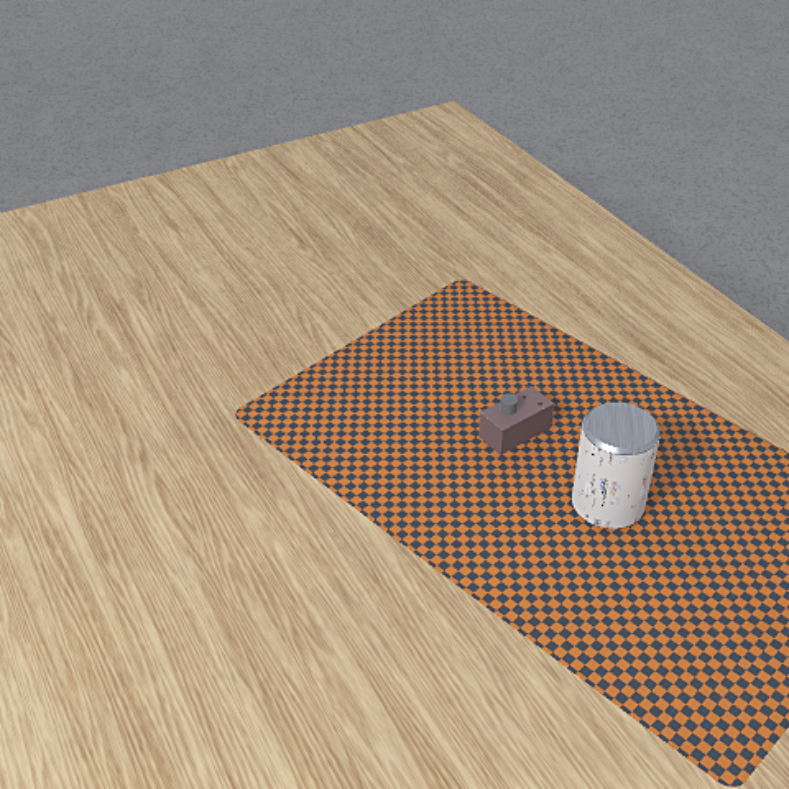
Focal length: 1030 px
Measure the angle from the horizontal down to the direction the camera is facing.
40 degrees
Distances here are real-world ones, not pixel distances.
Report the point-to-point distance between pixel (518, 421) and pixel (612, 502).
15 centimetres
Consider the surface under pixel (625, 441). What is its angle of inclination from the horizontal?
2 degrees
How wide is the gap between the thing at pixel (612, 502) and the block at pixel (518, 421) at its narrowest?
8 centimetres
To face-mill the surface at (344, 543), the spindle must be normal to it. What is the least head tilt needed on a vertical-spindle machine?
0 degrees
